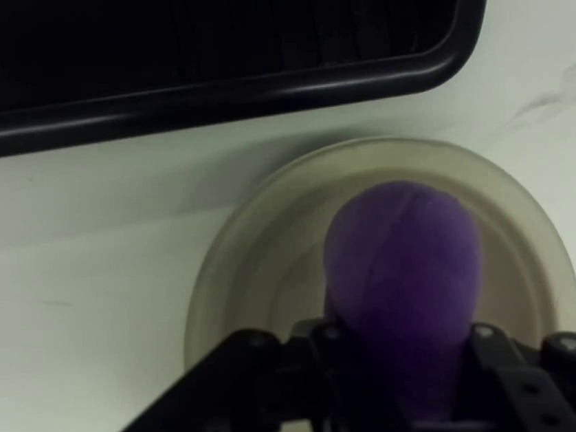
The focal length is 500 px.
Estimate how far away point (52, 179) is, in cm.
20.2
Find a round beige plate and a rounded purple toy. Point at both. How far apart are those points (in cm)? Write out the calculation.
Round beige plate: pixel (268, 275), depth ≈ 20.0 cm
Rounded purple toy: pixel (403, 254), depth ≈ 12.5 cm
Offset across the image ≈ 3.7 cm
Depth offset = 20.0 - 12.5 = 7.5 cm
Distance = √(offset across the image² + depth offset²) = √(3.7² + 7.5²) = 8.4 cm
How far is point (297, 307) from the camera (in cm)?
21.2
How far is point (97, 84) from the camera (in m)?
0.202
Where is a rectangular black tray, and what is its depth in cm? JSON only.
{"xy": [188, 107], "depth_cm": 18.1}
